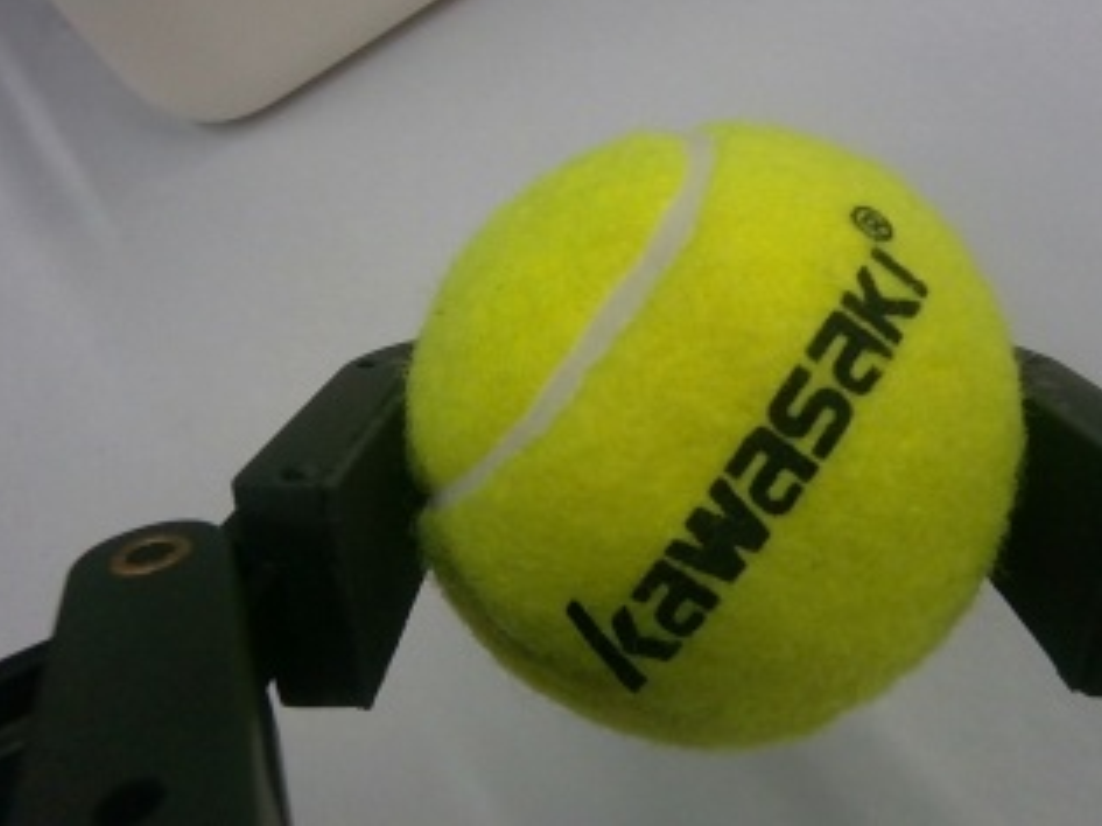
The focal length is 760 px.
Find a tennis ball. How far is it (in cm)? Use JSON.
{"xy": [715, 400], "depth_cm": 6.7}
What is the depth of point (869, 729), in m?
0.158
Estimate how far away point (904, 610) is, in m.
0.073
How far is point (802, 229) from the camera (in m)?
0.069
